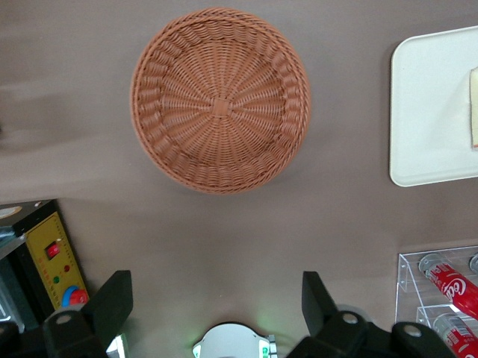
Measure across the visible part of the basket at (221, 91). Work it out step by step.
Actual span: about 28.3 cm
Edge pixels: (131, 101), (309, 101)
Span in the image = 309 - 131 = 178 px
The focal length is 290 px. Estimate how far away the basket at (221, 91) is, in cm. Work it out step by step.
Distance from the camera = focal length * actual span / span in the image = 290 * 28.3 / 178 = 46.1 cm
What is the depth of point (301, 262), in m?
0.63
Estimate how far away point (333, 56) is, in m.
0.49
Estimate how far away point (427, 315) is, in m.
0.66
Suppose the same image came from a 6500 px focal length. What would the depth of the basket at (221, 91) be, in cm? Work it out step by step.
Distance from the camera = focal length * actual span / span in the image = 6500 * 28.3 / 178 = 1033.4 cm
